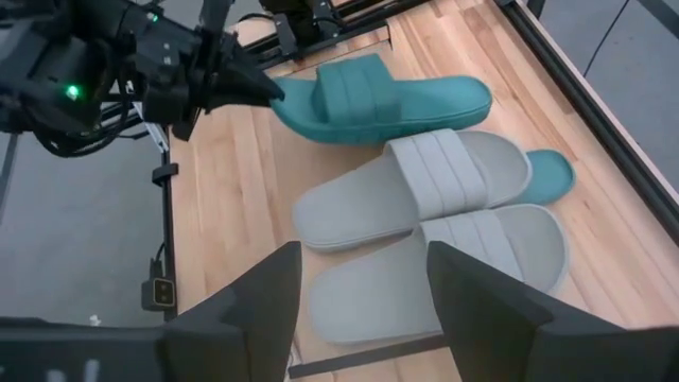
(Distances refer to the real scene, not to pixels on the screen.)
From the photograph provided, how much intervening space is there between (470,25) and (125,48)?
1.970 ft

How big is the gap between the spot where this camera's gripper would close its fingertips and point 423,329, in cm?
24.3

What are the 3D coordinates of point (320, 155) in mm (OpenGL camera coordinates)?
(-29, 69, -628)

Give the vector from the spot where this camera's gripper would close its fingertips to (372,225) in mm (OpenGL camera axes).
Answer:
(28, -16, -260)

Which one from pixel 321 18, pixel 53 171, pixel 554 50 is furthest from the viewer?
pixel 53 171

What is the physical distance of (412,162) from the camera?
345 millimetres

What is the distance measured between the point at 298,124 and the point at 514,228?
0.804ft

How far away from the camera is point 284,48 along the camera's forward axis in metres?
0.73

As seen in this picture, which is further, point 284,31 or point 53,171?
point 53,171

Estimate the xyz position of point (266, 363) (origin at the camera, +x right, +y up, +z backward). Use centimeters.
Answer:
(-1.4, -3.4, -6.9)

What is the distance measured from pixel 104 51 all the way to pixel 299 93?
18.9cm

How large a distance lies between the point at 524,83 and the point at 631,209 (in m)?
0.25

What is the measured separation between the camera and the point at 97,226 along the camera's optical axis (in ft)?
5.89

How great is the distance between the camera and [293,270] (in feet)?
0.29

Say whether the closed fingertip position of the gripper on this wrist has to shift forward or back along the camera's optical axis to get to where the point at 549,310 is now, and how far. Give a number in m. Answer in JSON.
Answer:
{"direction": "back", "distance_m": 0.046}

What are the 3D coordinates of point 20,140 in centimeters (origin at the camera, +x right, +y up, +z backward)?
(-210.7, 35.2, -227.1)

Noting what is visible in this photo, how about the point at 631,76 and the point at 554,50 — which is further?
the point at 631,76

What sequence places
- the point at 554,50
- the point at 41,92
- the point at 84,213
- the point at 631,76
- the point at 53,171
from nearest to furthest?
1. the point at 41,92
2. the point at 554,50
3. the point at 631,76
4. the point at 84,213
5. the point at 53,171

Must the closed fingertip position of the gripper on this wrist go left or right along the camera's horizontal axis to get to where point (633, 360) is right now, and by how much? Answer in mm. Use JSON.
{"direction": "right", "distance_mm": 26}

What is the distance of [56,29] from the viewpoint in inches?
10.83

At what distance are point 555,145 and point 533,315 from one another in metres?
0.56

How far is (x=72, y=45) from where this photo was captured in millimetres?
283

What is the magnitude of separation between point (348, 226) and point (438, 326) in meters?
0.13

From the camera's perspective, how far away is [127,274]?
1.63m

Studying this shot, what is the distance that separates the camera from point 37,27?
26.9cm

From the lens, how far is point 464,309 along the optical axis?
0.08 metres

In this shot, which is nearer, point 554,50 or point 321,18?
point 554,50
